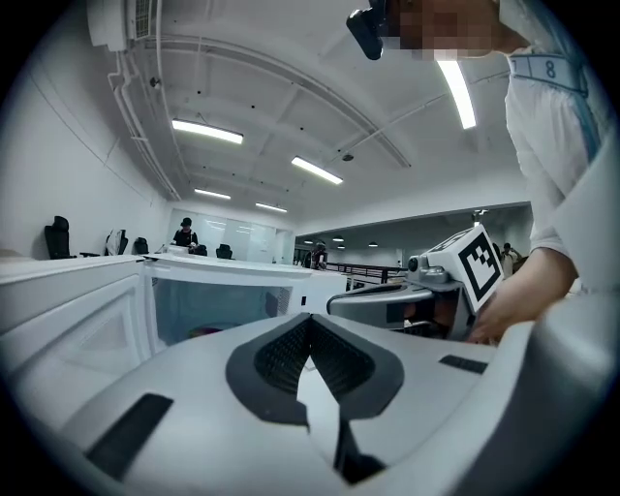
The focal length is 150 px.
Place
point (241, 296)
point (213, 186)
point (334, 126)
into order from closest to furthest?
1. point (241, 296)
2. point (334, 126)
3. point (213, 186)

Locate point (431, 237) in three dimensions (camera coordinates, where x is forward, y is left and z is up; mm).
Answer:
(3493, -3470, 238)

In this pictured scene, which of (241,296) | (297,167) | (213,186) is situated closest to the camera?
(241,296)

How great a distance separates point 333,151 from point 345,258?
358.7 cm

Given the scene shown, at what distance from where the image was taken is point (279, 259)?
5513mm

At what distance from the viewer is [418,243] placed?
3.797 metres

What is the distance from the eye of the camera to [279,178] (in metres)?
4.510

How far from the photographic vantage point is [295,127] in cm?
246.8

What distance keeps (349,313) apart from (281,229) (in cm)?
578.8

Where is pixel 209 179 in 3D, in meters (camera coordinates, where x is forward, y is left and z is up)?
(4.411, 3.616, 2.397)

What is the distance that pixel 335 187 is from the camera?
182.33 inches

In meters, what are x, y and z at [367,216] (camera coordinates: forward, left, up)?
(3.832, -1.576, 0.816)

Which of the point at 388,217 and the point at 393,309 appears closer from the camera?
the point at 393,309

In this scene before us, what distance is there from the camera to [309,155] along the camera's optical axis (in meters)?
3.322

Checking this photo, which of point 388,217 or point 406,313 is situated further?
point 388,217

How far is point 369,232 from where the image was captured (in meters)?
4.753

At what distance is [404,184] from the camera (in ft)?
9.723

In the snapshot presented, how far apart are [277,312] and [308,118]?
3.175 meters

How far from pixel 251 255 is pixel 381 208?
14.816 ft

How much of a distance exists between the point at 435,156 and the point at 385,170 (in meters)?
1.257

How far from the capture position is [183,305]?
37.3 cm

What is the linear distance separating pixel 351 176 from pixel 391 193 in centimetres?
123.0
